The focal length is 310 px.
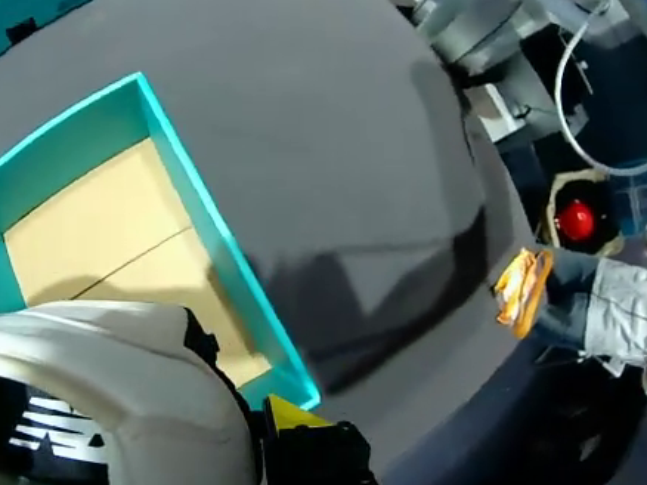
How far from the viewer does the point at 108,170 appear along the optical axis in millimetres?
338

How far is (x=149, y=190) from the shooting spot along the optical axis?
35.5cm

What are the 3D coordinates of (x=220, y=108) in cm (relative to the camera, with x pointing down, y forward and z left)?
(-19.9, 41.0, 13.8)

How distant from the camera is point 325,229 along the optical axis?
1.434 feet

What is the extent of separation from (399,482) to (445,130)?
1.64m

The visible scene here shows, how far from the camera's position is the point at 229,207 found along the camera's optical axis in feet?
1.29

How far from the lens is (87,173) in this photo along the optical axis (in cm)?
32.7

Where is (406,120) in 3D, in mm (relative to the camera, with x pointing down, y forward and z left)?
(-219, 524, -158)

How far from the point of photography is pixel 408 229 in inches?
19.18

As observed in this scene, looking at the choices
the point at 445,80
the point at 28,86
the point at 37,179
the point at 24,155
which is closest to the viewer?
the point at 24,155

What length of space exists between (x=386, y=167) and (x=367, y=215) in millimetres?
91

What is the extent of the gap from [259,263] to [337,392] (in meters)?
0.22

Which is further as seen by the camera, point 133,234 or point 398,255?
point 398,255

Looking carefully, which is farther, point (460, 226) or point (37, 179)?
point (460, 226)

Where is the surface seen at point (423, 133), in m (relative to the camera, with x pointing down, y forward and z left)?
(-0.199, 0.532, -0.189)

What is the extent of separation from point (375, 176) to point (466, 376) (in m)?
0.39

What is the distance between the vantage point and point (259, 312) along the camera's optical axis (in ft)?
0.88

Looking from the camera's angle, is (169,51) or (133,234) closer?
(133,234)

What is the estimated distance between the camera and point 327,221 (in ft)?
1.44

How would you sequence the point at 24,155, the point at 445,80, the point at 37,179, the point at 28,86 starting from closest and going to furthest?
the point at 24,155, the point at 37,179, the point at 28,86, the point at 445,80

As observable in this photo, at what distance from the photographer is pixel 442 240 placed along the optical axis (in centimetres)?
51.1

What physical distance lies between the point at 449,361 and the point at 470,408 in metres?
1.38

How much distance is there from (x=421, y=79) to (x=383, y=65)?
9.1 cm
